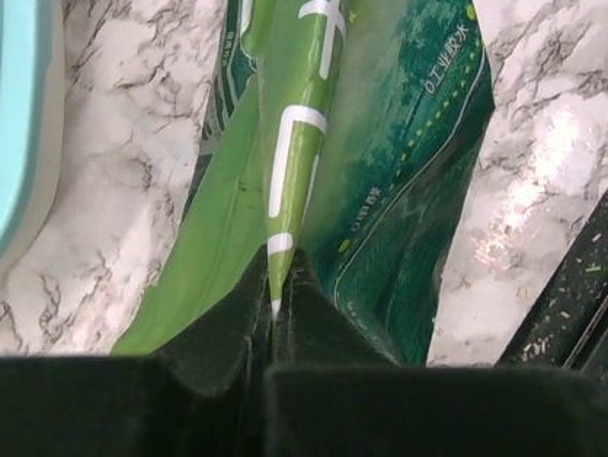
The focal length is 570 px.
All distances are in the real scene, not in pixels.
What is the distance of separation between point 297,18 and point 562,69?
22.9 cm

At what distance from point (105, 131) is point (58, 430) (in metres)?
0.294

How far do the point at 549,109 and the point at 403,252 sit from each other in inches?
6.22

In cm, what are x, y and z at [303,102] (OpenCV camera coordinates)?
(0.0, -2.6, 11.7)

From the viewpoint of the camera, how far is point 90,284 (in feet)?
0.983

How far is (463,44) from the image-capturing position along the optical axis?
0.175 metres

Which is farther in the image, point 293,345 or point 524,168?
point 524,168

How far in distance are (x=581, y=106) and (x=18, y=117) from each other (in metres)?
0.272

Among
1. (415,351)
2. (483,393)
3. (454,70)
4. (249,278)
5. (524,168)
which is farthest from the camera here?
(524,168)

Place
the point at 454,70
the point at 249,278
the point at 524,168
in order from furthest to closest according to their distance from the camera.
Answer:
the point at 524,168 > the point at 454,70 > the point at 249,278

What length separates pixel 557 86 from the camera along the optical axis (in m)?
0.300

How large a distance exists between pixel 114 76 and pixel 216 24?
0.063 metres

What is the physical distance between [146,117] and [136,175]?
0.032 m

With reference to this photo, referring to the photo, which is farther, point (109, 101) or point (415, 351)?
point (109, 101)

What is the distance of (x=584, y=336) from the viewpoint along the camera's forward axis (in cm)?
30.1

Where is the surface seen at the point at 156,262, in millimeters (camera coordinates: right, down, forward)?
(-77, 18, 299)

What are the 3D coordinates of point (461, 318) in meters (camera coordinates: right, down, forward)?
(0.081, 0.046, 0.295)

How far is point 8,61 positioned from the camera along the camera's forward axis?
211mm

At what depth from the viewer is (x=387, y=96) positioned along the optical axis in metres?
0.159

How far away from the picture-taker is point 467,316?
29.5 cm

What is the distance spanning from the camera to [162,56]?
0.306 meters

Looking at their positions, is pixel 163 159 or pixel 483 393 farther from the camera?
pixel 163 159

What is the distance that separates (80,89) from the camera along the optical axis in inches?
12.04
